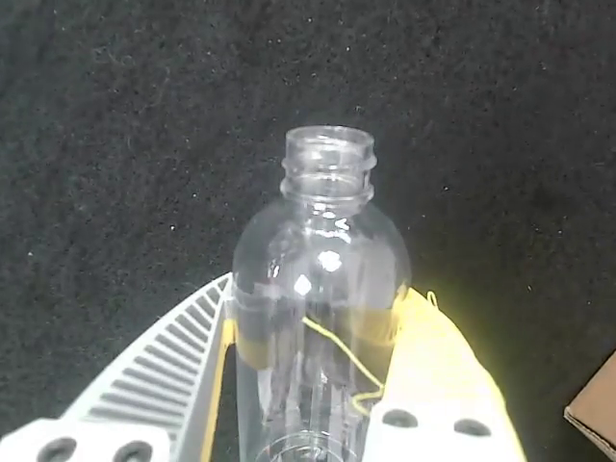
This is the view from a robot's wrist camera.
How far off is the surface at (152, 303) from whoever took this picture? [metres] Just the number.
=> 0.149
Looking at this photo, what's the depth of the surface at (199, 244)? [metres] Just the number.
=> 0.148
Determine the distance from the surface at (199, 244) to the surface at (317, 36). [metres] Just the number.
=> 0.080
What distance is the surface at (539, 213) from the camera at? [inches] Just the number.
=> 6.3
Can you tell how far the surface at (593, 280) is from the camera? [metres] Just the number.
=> 0.164
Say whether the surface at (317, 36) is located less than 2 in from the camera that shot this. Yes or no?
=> No
